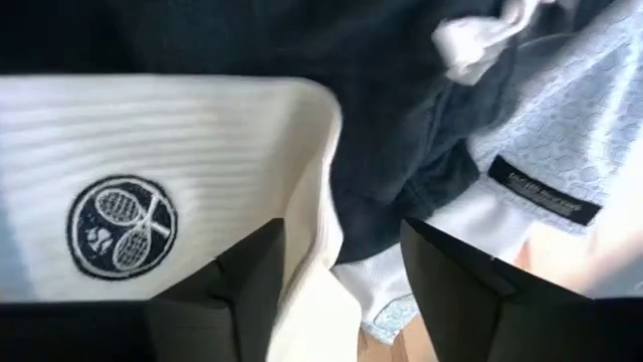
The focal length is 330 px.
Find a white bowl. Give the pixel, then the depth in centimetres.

I can't find the white bowl in this picture.

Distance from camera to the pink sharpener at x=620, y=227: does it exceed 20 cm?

The camera can't see the pink sharpener from here.

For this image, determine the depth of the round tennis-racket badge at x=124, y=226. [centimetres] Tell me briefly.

The camera is 11.6 cm from the round tennis-racket badge at x=124, y=226.

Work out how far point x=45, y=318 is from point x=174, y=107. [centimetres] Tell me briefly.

8.8 cm

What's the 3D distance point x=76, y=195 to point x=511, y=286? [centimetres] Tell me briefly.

Best guess: 12.7 cm.

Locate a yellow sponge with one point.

I don't see any yellow sponge in this image.

